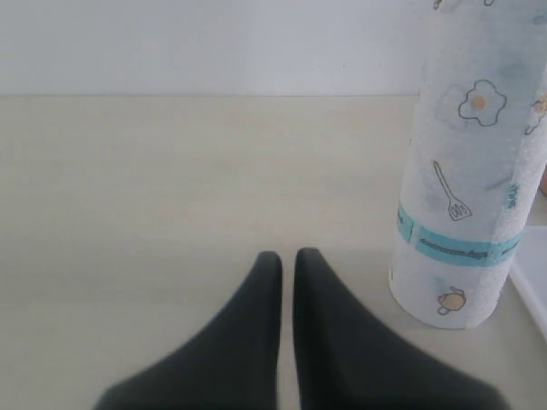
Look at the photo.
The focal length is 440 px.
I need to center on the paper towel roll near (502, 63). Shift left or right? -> right
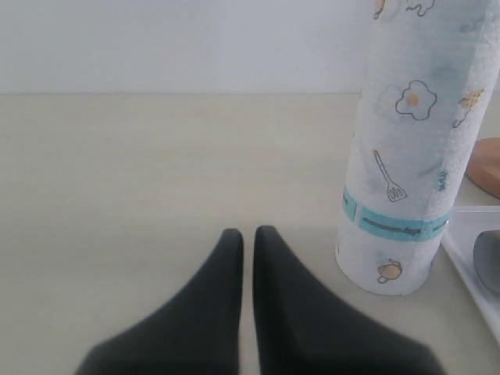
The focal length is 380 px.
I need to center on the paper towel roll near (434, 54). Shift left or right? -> right
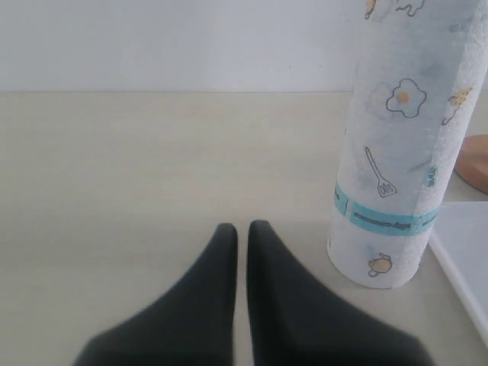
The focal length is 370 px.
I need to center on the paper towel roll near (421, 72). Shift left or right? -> right
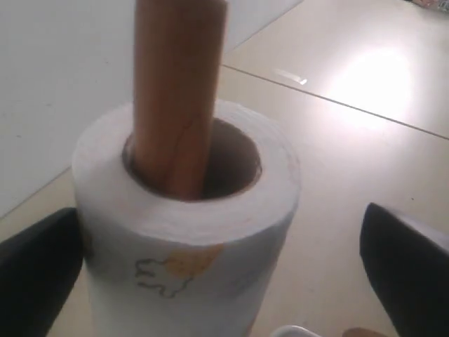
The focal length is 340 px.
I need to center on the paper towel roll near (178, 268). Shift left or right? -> left
